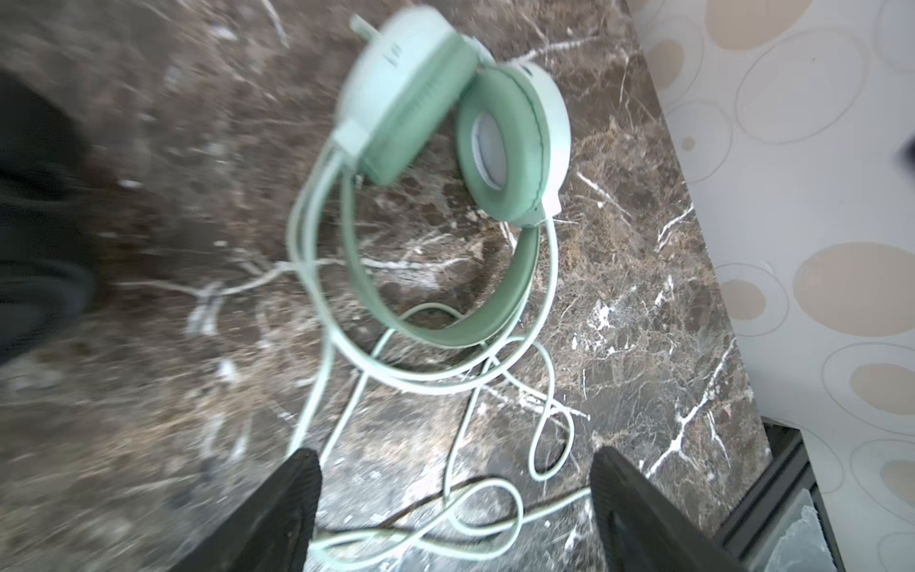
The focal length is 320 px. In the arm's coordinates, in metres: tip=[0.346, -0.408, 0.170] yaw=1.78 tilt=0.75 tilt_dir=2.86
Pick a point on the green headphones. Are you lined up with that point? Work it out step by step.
Green headphones: pixel (424, 70)
Going straight down, the gripper lands at: (364, 399)
Gap right in the picture ≈ 0.006 m
Gap up in the picture ≈ 0.169 m
Picture right, in the arm's axes = (cos(yaw), sin(yaw)) = (cos(1.78), sin(1.78)) = (-0.208, 0.978)
Picture up, in the arm's axes = (-sin(yaw), cos(yaw)) = (-0.978, -0.208)
Move = gap right × picture right + gap up × picture up = 0.006 × (-0.208, 0.978) + 0.169 × (-0.978, -0.208) = (-0.167, -0.029) m
New position = tip + move = (0.346, -0.408) + (-0.167, -0.029) = (0.179, -0.437) m
Distance to move = √((-0.167)² + (-0.029)²) = 0.169 m
Lined up (within 0.02 m)? 0.169 ≥ 0.02, so no
